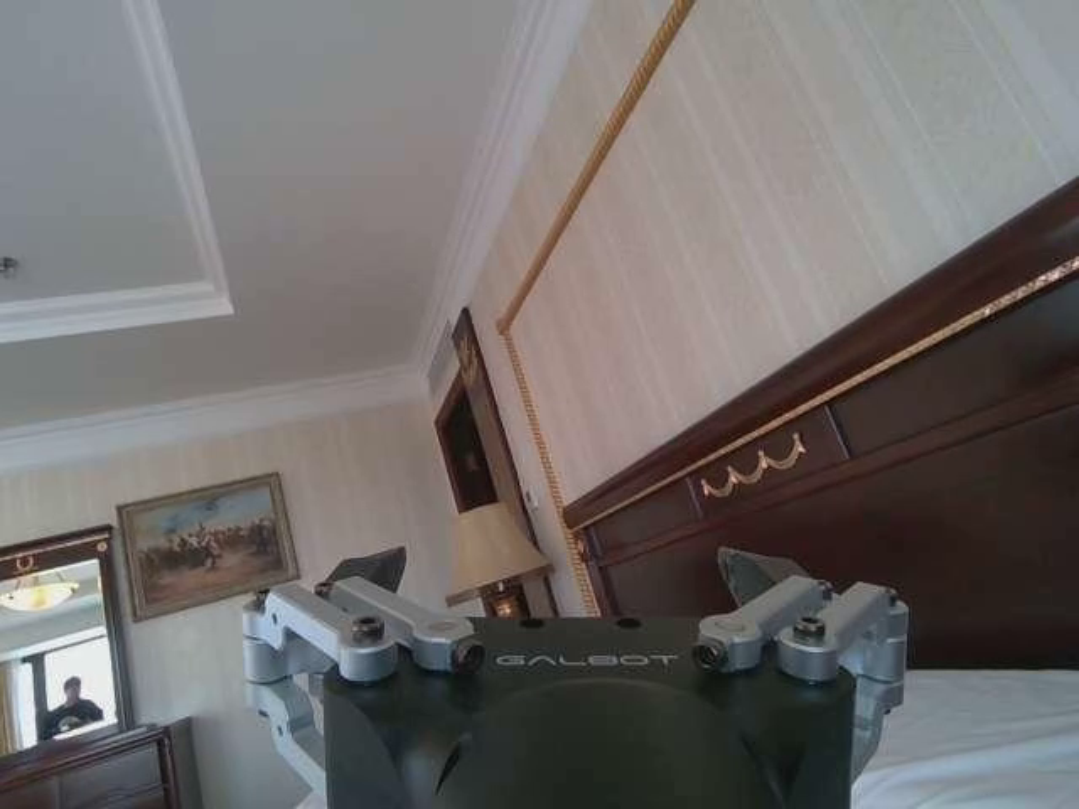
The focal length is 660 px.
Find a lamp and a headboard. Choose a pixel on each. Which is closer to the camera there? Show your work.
Lamp: pixel (493, 553), depth ≈ 250.3 cm
Headboard: pixel (877, 455), depth ≈ 107.2 cm
Compare the depths: 107.2 < 250.3
Answer: headboard
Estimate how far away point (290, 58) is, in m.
1.843
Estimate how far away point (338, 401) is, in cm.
399.1
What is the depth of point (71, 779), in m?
2.645
